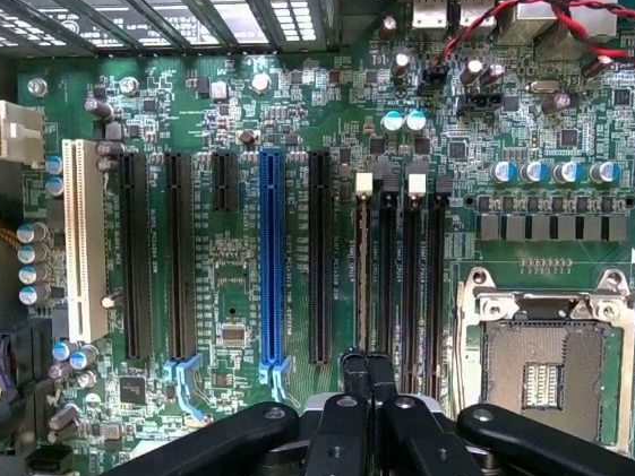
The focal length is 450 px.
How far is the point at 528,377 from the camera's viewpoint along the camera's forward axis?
0.624 feet

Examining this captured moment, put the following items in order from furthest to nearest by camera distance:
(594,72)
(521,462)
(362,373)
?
(594,72) > (362,373) > (521,462)

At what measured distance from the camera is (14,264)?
0.656 ft

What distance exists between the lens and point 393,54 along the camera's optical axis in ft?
0.606

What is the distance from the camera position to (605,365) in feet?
0.610

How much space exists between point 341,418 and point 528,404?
130 mm

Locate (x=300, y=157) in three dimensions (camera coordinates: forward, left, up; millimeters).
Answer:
(191, 7, 34)

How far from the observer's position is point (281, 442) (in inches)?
3.86

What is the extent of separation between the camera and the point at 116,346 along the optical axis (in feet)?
0.670

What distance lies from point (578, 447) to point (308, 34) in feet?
0.509

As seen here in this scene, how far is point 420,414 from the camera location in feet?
0.339

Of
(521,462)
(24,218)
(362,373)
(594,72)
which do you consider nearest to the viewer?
(521,462)

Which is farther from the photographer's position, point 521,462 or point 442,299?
point 442,299

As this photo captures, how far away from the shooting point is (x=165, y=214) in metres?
0.195

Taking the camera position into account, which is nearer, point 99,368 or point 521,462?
point 521,462

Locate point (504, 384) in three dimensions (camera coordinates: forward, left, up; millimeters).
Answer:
(190, -81, -63)

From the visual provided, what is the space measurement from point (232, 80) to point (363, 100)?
0.187ft

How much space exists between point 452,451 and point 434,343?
4.31 inches

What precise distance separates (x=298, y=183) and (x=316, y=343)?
68 mm

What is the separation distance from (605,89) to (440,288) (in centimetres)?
10.7

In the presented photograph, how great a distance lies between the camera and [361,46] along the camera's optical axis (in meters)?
0.186

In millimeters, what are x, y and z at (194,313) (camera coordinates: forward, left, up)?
(199, 55, -34)
